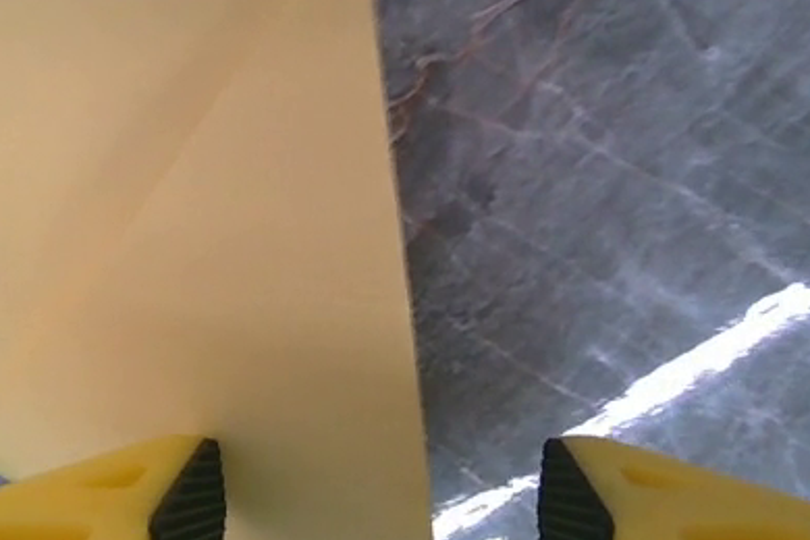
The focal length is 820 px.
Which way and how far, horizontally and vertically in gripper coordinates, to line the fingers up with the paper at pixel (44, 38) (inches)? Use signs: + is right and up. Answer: [-1.9, 1.5]
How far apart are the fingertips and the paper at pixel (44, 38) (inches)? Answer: 3.0
